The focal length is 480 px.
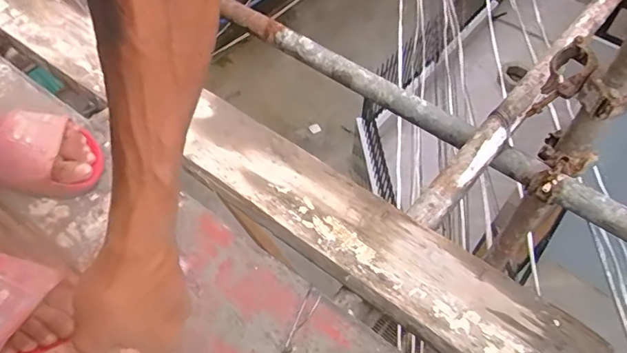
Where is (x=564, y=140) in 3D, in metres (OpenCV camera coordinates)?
(0.413, -0.059, 0.789)

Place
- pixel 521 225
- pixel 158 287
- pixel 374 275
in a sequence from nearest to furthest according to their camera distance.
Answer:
pixel 158 287
pixel 374 275
pixel 521 225

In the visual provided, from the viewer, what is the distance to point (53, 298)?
19.42 inches

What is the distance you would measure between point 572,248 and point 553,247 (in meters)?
0.057

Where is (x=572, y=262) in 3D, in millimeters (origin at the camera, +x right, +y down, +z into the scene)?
(796, 264, 1478)

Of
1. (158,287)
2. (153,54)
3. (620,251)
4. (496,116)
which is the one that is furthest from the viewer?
(620,251)

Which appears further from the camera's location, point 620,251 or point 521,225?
point 620,251

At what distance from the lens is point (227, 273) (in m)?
0.541

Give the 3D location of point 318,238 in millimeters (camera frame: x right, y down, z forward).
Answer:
(6, 75, 587)

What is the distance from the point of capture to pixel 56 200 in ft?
1.949

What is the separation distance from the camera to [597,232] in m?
1.384

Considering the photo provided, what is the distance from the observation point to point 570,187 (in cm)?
76.8

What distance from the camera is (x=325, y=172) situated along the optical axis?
0.653 m

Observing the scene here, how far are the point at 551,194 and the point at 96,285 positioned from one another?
718mm

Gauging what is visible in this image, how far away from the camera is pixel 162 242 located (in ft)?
0.946

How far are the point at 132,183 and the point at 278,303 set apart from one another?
29.5 centimetres

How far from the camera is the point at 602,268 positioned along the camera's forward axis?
55.46 inches

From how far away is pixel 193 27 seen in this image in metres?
0.249

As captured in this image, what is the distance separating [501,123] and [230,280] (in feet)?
1.688

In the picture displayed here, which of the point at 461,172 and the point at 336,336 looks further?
the point at 461,172

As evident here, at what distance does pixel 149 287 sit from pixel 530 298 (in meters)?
0.443

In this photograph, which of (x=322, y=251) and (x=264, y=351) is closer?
(x=264, y=351)

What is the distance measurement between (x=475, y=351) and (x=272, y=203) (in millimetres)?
291
